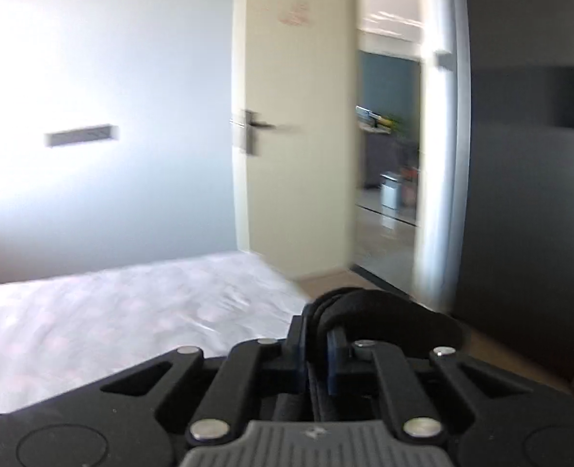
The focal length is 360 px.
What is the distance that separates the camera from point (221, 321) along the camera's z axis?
39.72 inches

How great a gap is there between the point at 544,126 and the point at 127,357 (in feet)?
5.408

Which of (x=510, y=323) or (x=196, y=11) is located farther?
(x=196, y=11)

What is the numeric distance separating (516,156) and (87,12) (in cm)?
241.0

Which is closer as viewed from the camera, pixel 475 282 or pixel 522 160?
pixel 522 160

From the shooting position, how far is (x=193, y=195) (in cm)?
212.3

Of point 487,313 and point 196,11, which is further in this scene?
point 196,11

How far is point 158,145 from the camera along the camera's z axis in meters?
1.995

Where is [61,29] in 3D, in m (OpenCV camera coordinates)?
(-1.360, -1.185, 1.593)

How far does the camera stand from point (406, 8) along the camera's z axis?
2607 millimetres

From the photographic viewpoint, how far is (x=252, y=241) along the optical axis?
87.93 inches

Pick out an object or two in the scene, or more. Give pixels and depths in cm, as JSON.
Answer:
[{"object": "dark wardrobe", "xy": [542, 153], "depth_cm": 119.2}, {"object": "cream door", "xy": [295, 105], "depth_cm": 216.1}, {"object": "pale patterned sheet", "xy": [106, 308], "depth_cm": 106.5}]

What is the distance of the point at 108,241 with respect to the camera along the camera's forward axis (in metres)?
1.976

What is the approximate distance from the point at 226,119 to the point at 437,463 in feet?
7.205

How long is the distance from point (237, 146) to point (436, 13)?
133.9 cm

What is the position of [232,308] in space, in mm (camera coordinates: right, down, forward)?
(-164, 225, 1073)

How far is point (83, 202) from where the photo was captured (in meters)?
1.881

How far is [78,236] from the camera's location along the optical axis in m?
1.900
